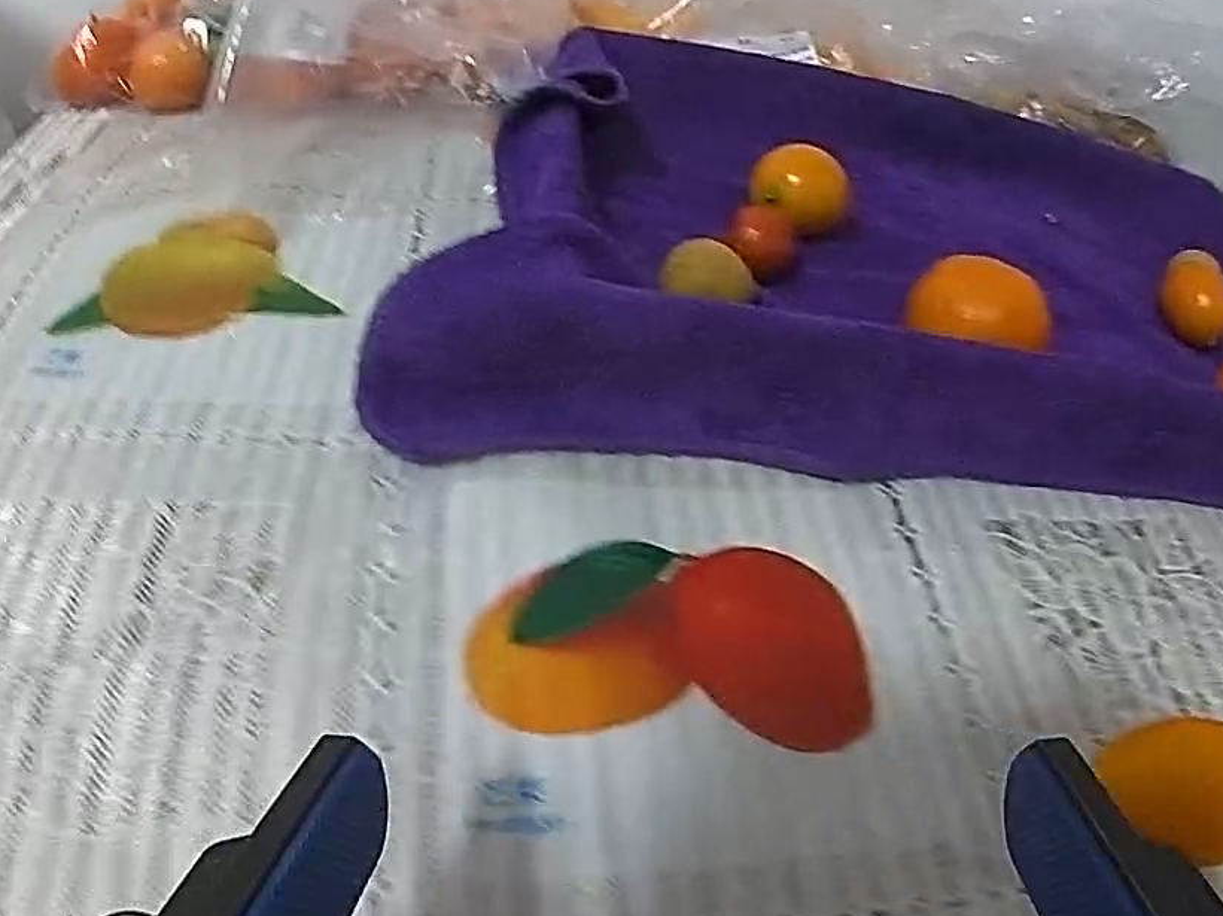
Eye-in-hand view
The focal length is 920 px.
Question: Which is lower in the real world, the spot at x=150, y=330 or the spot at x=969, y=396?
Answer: It's the spot at x=150, y=330.

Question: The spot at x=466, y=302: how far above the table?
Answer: It's 3.1 centimetres up.

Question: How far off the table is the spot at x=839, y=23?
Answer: It's 5.0 centimetres up.

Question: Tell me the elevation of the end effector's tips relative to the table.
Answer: The tips are 3.3 centimetres up.

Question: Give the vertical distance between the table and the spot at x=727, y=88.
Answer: Its height is 2.5 centimetres.

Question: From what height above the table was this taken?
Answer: The camera is at 14.8 centimetres.

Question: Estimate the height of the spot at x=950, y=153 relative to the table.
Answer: It's 1.6 centimetres up.

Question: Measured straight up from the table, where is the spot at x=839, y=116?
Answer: Its height is 2.1 centimetres.

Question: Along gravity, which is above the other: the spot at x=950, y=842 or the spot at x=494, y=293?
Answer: It's the spot at x=494, y=293.

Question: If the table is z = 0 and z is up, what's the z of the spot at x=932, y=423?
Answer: Its height is 1.7 centimetres.

